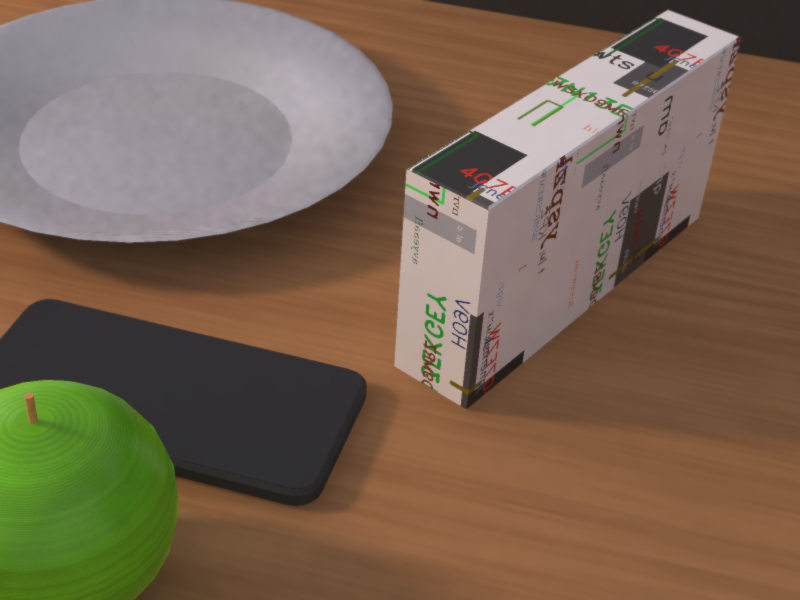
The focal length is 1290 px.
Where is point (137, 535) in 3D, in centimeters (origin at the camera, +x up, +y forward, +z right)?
(-6.9, 37.5, -7.7)

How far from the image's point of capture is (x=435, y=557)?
436 mm

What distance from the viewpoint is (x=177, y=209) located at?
580 mm

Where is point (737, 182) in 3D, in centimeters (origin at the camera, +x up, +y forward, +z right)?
(5.7, 62.8, 16.5)

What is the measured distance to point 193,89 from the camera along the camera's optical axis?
664mm

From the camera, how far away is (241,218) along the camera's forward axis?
0.553 m

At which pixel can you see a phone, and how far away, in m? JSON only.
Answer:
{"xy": [199, 395], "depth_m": 0.480}

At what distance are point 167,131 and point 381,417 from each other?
22.0 centimetres

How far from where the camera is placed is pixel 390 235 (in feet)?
1.900

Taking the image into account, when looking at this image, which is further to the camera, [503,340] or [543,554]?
[503,340]

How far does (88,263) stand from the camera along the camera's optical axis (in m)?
0.552

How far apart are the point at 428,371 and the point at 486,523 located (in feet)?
0.236

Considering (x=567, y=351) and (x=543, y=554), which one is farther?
(x=567, y=351)

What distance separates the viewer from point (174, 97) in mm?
657

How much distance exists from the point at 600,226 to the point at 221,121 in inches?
8.63

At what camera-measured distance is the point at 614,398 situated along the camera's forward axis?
0.502 meters

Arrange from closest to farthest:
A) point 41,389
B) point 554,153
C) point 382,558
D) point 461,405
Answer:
1. point 41,389
2. point 382,558
3. point 554,153
4. point 461,405

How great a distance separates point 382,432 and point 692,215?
201 mm
